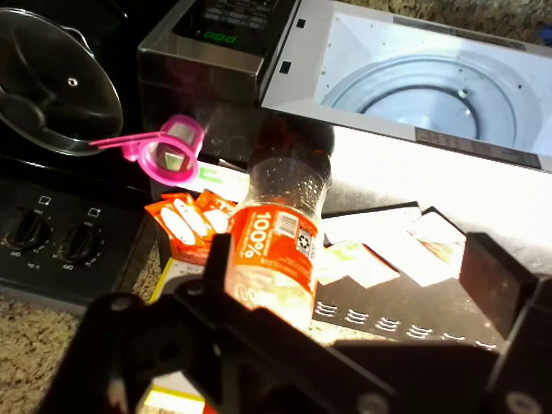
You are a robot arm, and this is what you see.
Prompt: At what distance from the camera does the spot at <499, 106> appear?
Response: About 538 mm.

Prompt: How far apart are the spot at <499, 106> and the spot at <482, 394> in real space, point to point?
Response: About 544 mm.

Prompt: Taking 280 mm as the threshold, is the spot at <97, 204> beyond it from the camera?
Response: Yep.

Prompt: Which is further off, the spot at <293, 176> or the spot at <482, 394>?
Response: The spot at <293, 176>.

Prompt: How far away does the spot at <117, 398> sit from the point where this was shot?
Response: About 79 mm.

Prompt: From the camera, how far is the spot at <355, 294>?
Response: About 501 mm.

